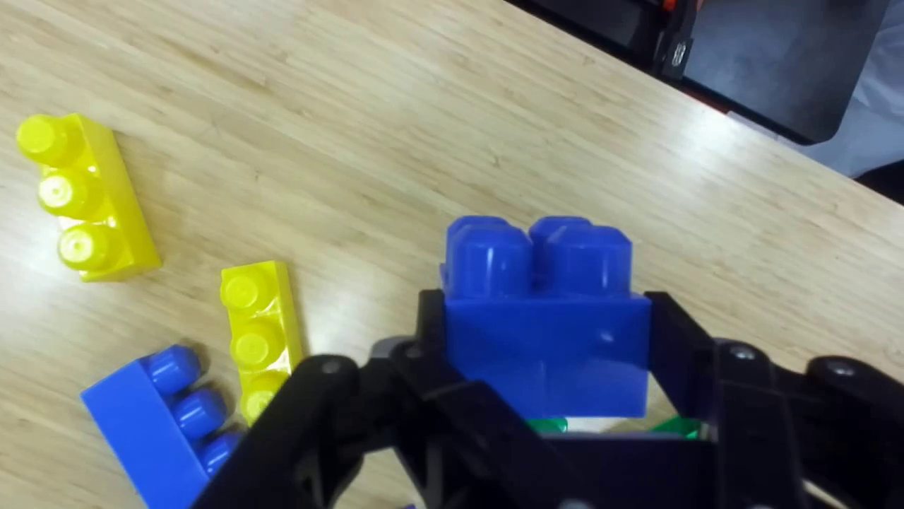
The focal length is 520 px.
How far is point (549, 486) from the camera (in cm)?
7.3
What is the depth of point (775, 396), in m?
0.098
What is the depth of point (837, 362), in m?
0.116
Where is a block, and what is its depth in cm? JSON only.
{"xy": [546, 350], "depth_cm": 15.1}
